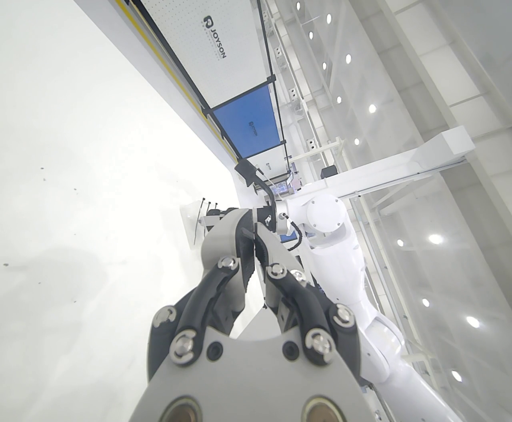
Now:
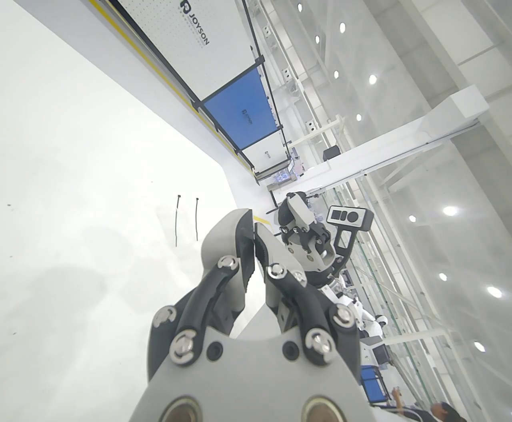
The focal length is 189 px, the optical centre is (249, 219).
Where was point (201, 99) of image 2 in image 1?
[211, 106]
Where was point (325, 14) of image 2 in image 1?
[335, 43]
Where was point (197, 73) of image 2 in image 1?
[211, 83]
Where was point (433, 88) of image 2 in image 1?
[426, 124]
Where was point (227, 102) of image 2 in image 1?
[236, 113]
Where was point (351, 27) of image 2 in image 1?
[356, 59]
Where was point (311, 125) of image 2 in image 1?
[311, 143]
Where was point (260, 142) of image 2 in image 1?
[263, 153]
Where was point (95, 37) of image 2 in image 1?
[119, 36]
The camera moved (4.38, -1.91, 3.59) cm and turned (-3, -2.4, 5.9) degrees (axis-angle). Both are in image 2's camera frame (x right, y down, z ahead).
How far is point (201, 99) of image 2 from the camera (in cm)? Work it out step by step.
In image 1: (211, 106)
Lens distortion: small
Corrected for the turn = (211, 106) rotated by (3, 2.4, -5.9) degrees = (206, 98)
Parallax in x = 206 - 201 = 5 px, too small to triangulate
Estimated depth ≈ 193.8 cm
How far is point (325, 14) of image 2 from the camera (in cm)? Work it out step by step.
In image 1: (335, 43)
Lens distortion: too large to triangulate
Estimated depth ≈ 322.5 cm
